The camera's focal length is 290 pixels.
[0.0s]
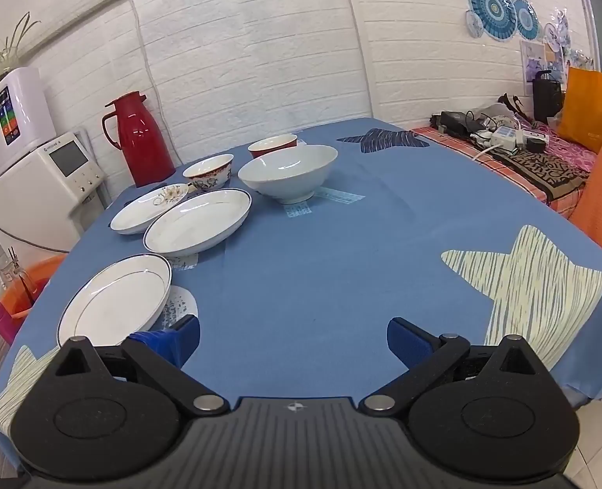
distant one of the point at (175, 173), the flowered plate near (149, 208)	the point at (175, 173)
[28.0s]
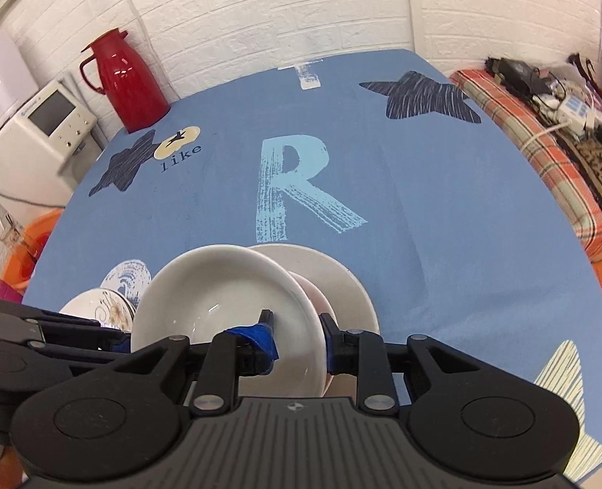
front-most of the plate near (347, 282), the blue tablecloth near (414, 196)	the plate
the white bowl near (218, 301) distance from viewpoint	16.8cm
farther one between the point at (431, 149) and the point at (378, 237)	the point at (431, 149)
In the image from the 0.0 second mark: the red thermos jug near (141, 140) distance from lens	72.1cm
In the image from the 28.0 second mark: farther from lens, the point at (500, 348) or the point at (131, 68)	the point at (131, 68)
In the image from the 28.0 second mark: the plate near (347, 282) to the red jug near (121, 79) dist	73.4cm
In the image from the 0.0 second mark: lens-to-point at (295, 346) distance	23.1cm
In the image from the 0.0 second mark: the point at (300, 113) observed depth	88.3cm
